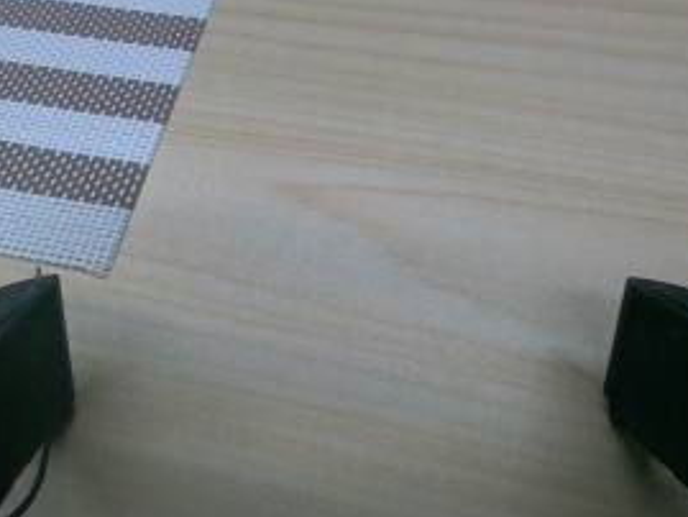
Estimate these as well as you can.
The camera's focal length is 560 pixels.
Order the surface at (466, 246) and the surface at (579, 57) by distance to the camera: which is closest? The surface at (466, 246)
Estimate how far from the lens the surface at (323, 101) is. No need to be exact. 0.13 m
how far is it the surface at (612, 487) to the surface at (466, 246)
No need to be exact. 0.05 m
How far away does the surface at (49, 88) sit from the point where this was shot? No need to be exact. 0.12 m
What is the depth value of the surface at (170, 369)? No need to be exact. 0.10 m
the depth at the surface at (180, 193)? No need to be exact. 0.11 m
